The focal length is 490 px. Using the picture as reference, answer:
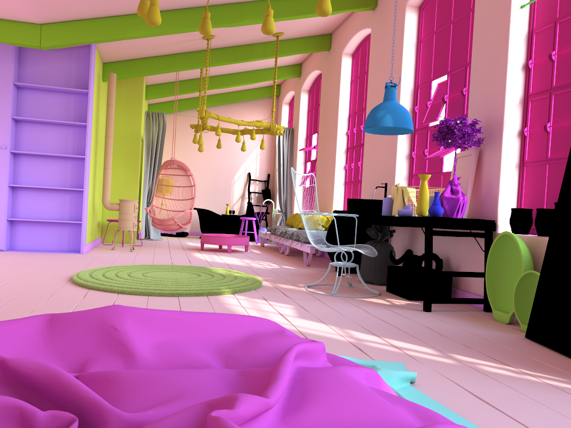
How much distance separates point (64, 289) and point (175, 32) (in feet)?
12.8

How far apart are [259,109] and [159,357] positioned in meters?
12.3

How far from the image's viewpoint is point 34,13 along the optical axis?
5813mm

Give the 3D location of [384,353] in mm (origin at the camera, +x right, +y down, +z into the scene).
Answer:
(574, 777, 2867)

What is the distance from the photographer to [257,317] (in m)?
1.64

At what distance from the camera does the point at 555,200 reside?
13.3ft

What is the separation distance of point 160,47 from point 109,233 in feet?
11.6

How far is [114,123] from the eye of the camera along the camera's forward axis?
9217 mm

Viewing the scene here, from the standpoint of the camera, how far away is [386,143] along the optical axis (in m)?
6.70

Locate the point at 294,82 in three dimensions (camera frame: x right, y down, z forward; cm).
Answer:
(20, -325, 1173)

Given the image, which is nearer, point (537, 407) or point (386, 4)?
point (537, 407)

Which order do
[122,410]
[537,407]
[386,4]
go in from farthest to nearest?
[386,4] > [537,407] > [122,410]

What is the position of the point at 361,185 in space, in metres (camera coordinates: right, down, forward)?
(1.23, -0.56, 8.03)

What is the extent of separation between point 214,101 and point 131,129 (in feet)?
12.5

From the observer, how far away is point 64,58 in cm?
717

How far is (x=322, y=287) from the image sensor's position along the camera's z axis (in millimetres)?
5273

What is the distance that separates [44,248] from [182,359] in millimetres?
6687

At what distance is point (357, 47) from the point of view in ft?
27.7

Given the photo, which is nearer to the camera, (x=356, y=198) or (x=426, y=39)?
(x=426, y=39)

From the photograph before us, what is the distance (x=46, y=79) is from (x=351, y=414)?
24.4 ft

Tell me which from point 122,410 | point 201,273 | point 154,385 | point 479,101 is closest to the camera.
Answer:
point 122,410

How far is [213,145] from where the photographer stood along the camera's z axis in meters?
12.9

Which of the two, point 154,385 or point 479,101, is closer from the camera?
point 154,385
